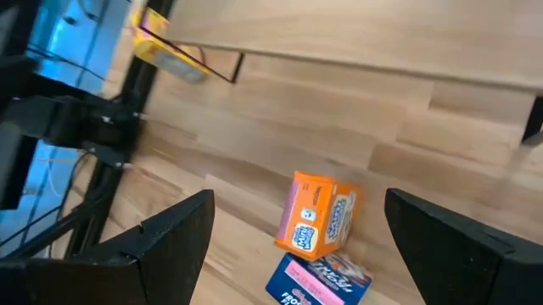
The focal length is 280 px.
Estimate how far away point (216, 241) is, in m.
0.439
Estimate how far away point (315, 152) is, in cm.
38.4
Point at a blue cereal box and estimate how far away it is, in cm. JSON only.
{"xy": [327, 280], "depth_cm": 24.3}
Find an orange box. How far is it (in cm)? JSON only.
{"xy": [323, 203], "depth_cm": 24.1}
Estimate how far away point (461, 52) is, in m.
0.187
